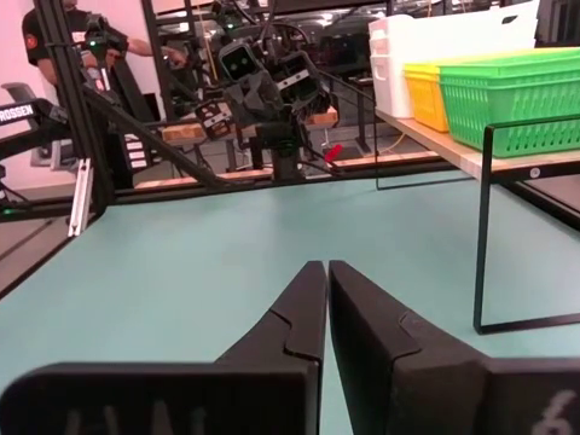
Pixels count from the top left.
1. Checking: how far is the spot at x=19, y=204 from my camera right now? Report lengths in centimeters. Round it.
about 81 centimeters
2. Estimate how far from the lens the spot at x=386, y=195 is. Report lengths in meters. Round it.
about 0.68 meters
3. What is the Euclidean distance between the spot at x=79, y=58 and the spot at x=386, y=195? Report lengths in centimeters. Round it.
about 58 centimeters
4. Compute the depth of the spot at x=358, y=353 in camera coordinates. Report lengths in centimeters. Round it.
about 8 centimeters
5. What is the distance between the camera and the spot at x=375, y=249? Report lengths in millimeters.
about 503 millimeters
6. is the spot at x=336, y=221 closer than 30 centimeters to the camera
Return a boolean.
false
